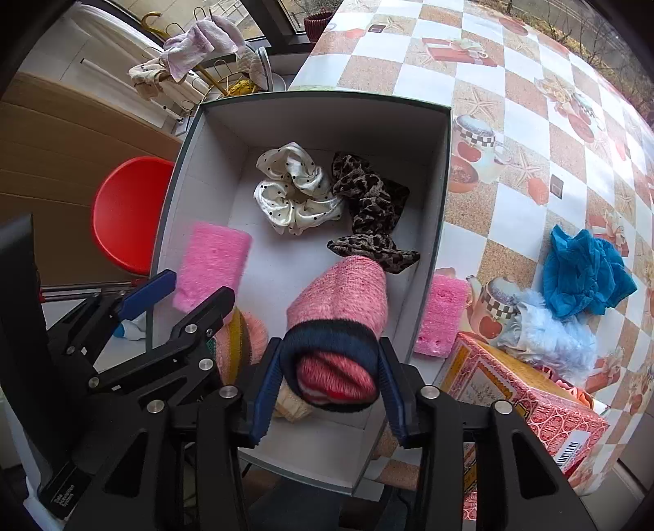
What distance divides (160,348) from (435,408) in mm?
121

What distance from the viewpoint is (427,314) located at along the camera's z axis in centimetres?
20.2

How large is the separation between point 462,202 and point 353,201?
0.355 feet

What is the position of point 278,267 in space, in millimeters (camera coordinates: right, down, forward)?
(-51, -12, 250)

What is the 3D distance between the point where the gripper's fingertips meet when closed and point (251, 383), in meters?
0.06

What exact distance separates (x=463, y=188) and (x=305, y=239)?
165 mm

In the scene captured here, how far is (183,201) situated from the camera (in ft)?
0.61

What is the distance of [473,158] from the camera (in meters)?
0.20

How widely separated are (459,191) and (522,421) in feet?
0.71

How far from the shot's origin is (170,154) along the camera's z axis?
2.173ft

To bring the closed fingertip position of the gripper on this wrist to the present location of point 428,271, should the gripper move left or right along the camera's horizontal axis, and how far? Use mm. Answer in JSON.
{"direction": "right", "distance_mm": 54}

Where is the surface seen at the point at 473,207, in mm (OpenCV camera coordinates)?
(139, -70, 208)

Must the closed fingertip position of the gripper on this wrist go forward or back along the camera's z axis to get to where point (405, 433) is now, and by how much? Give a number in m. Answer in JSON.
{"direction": "back", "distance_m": 0.067}

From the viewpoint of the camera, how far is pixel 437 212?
13.3 cm

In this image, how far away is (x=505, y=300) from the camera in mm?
202

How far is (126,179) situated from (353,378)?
0.67 m

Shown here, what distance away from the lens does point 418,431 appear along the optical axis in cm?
6.1

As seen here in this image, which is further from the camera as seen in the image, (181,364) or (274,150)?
(274,150)

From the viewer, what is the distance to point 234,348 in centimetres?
19.3

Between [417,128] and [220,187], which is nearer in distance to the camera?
[417,128]

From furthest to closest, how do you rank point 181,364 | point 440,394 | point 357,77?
point 357,77, point 181,364, point 440,394

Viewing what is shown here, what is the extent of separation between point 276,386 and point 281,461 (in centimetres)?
13.2

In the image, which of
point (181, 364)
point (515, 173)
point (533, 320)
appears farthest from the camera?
point (515, 173)

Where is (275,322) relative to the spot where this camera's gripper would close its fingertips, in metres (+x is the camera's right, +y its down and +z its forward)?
(-0.056, 0.008, 0.122)

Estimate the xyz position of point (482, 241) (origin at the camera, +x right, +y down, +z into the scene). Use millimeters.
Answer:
(146, -37, 207)

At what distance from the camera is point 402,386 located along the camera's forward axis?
0.08 meters

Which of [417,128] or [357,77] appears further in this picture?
[357,77]
